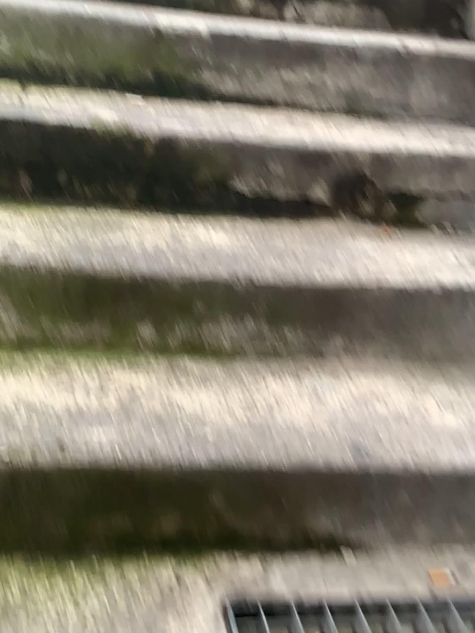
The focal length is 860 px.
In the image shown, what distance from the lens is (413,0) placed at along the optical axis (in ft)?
7.09

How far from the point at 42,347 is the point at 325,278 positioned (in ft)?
1.55

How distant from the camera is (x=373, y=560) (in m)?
1.22

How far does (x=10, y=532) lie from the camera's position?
1107 mm

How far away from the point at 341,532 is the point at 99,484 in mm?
346

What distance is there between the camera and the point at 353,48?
6.28ft

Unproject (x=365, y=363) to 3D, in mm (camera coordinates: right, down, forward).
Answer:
(211, 77, 1433)

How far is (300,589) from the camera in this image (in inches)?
45.5

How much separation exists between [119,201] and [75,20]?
49 cm

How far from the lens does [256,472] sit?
1.17 meters

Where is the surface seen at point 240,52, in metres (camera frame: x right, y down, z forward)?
(0.01, -0.58, 1.86)

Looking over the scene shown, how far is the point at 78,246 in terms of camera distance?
1368mm

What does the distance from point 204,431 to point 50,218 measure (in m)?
0.50

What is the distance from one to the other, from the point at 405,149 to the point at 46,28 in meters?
0.79

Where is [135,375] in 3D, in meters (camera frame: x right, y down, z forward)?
(-0.16, 0.09, 1.31)

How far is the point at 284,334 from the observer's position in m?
1.42

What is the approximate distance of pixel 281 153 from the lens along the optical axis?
64.7 inches
